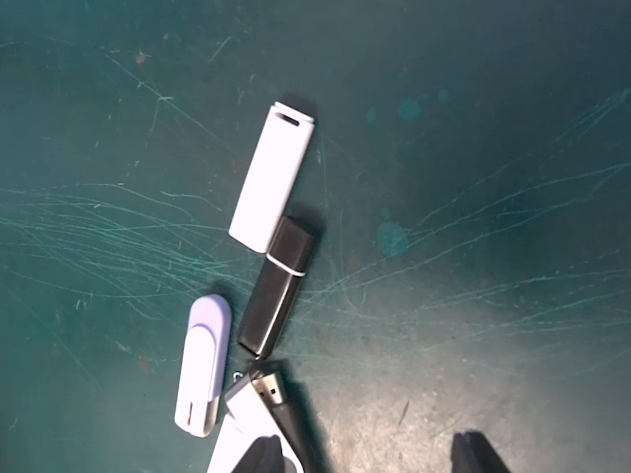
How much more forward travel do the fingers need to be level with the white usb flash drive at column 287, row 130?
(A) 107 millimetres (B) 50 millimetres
(A)
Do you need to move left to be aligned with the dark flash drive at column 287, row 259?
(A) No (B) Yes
(B)
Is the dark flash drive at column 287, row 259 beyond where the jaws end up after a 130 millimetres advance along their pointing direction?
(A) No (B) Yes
(A)
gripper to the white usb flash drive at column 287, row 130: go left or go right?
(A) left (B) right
(A)
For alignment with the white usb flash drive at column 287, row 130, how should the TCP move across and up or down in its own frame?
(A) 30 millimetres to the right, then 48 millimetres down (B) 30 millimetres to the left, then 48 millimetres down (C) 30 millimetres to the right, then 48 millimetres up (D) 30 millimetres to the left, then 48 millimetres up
(D)
